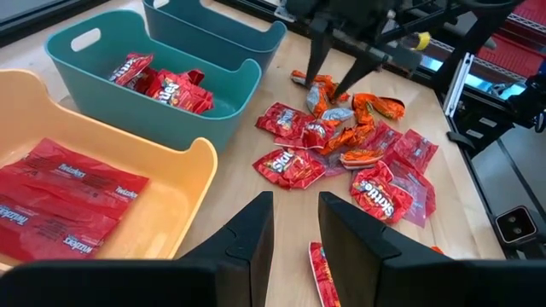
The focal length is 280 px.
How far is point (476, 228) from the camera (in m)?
0.40
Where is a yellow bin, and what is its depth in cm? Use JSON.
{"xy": [147, 237], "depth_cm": 24.5}
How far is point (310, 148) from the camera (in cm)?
39.1
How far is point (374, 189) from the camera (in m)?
0.36
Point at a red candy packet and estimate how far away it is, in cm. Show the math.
Location: (288, 167)
Endpoints: (271, 152), (309, 185)
Span in the image = √((309 − 271)² + (185 − 152)²) = 50 px
True span ≈ 6.3 cm
Depth = focal length × true span / span in the image = 280 × 6.3 / 50 = 35.3 cm
